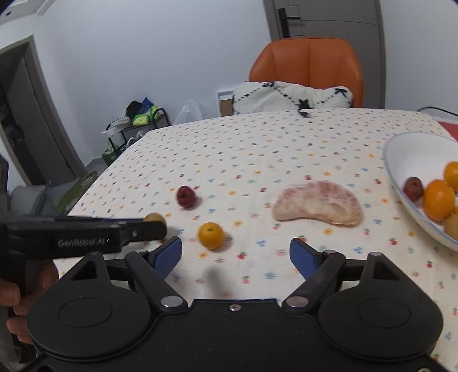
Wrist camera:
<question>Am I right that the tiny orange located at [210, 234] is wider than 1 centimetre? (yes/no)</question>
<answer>yes</answer>
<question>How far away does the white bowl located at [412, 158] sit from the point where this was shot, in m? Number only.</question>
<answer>0.207</answer>
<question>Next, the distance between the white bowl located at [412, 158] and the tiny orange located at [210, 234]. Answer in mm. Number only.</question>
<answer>268</answer>
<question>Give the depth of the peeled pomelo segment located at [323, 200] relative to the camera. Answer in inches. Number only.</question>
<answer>7.7</answer>
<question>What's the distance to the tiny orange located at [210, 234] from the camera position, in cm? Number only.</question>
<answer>18.7</answer>
